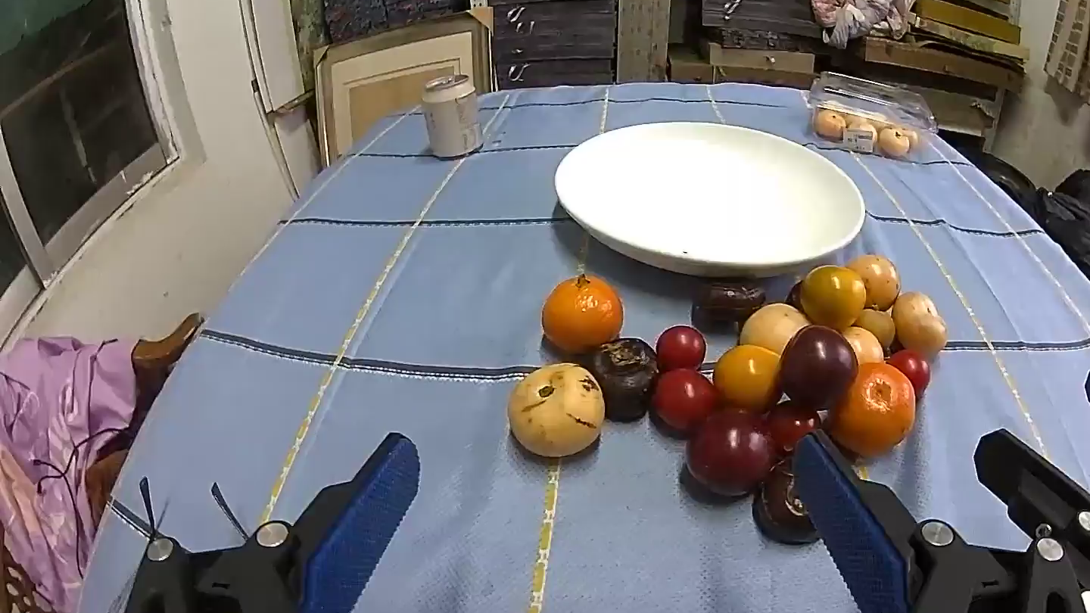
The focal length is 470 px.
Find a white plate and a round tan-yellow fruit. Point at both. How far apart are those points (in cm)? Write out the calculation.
White plate: pixel (708, 200), depth ~ 40.1 cm
Round tan-yellow fruit: pixel (557, 409), depth ~ 20.7 cm
Gap across the image ~ 18.0 cm
Depth gap = 40.1 - 20.7 = 19.4 cm
Straight-line distance = sqrt(gap across the image**2 + depth gap**2) = sqrt(18.0**2 + 19.4**2) = 26.5 cm
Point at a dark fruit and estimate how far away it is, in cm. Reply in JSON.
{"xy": [817, 374], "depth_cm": 19.0}
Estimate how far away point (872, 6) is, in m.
1.057
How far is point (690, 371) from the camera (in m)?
0.233
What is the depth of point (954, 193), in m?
0.431
